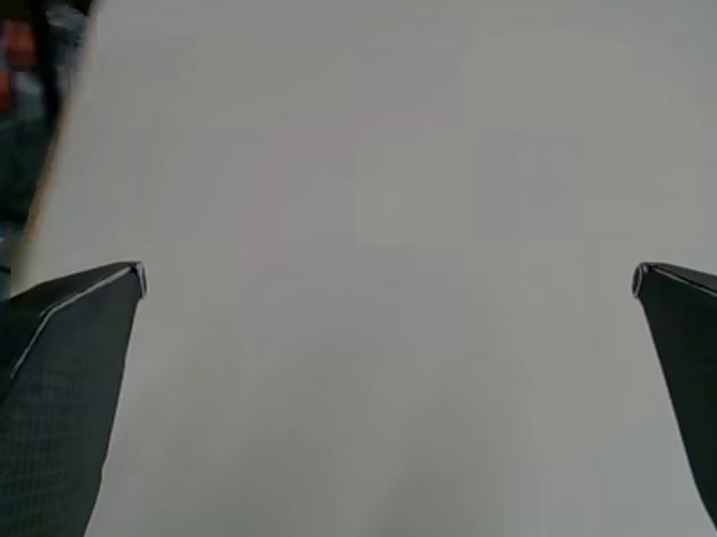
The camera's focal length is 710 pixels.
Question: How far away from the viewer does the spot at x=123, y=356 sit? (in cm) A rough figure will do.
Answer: 10cm.

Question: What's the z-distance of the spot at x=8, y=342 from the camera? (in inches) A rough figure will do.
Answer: Roughly 3in.

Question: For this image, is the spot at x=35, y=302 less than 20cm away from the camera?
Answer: yes

